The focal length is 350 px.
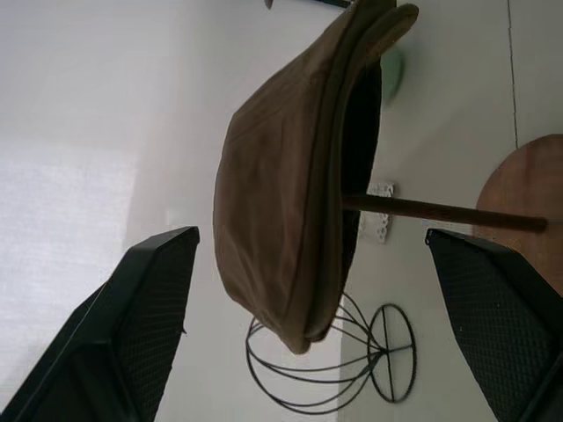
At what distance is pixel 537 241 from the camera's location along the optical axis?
25.1cm

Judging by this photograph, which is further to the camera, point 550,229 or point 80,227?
point 80,227

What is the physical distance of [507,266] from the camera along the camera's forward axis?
71mm

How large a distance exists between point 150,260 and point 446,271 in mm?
76

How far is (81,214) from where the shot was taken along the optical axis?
68.7 centimetres

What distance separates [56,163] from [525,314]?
2.631 ft

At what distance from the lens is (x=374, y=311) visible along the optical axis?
19.54 inches

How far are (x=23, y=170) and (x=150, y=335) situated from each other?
2.561ft

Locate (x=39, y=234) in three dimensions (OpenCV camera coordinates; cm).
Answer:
(-47.0, 4.2, 66.5)

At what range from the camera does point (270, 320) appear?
175 millimetres

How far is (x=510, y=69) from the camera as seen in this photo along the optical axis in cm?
30.9

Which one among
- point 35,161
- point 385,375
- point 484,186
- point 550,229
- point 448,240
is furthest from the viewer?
point 35,161

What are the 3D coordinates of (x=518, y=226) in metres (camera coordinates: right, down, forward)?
(0.178, 0.010, 0.257)

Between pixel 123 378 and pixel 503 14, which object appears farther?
pixel 503 14

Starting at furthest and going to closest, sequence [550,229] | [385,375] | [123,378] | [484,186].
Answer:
[385,375], [484,186], [550,229], [123,378]

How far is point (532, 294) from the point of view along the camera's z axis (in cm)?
6.5

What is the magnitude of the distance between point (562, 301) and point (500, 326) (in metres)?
0.012

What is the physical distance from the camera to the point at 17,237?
2.157 feet

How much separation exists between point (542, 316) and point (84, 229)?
0.762 m

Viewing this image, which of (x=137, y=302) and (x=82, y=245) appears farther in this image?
(x=82, y=245)

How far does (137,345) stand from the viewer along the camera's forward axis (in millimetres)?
63

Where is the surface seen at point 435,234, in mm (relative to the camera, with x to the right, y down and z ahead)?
(45, 6, 101)

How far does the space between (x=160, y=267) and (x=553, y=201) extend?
278 mm
